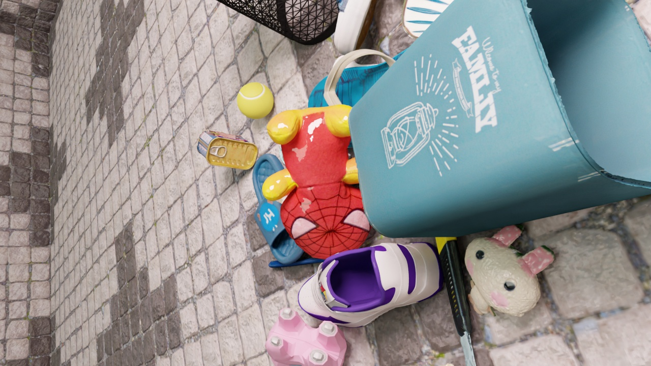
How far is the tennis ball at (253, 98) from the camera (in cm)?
83.8
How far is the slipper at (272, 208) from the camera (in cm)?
77.6
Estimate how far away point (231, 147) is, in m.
0.843
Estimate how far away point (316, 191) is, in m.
0.567
